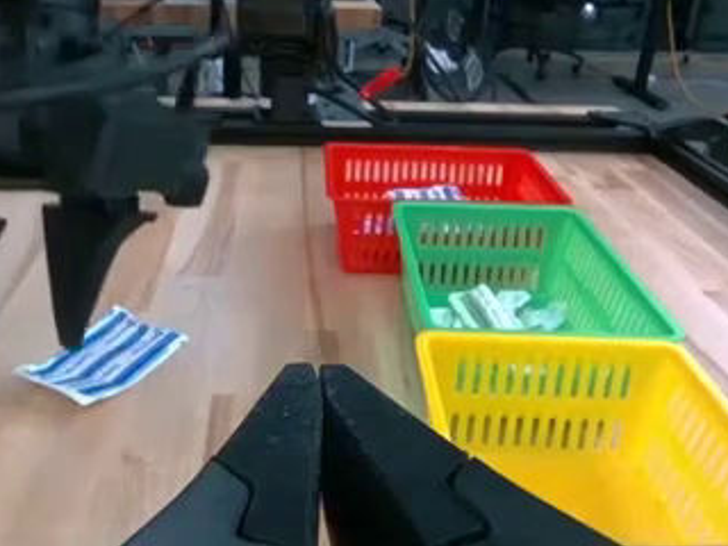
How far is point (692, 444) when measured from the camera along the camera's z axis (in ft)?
0.995

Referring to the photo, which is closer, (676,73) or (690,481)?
(690,481)

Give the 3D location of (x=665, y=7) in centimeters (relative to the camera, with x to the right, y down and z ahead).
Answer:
(152.7, -136.3, 405.6)

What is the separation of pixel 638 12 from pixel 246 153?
12.719 feet

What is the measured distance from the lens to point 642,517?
31.3 cm

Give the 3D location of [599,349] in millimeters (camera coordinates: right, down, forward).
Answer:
(95, 31, 320)

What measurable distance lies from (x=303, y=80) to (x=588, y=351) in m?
0.483

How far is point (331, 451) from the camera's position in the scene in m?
0.090

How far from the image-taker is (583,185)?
686mm

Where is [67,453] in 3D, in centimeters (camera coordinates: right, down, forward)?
(-13.2, 8.0, 31.4)

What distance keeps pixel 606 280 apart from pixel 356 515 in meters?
0.350

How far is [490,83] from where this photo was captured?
12.206 ft

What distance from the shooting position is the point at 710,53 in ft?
14.308

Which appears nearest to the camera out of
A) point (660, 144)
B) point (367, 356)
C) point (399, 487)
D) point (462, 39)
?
point (399, 487)

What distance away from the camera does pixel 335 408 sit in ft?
0.297

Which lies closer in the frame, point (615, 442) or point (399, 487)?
point (399, 487)

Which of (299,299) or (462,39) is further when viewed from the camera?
(462,39)

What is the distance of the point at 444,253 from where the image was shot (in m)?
0.461

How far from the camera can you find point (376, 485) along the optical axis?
0.251 feet

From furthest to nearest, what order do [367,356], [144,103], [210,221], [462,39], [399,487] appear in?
1. [462,39]
2. [210,221]
3. [367,356]
4. [144,103]
5. [399,487]

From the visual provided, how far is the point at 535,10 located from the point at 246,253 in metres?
3.753

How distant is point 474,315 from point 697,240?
262 millimetres

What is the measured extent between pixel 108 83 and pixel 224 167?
0.402 m
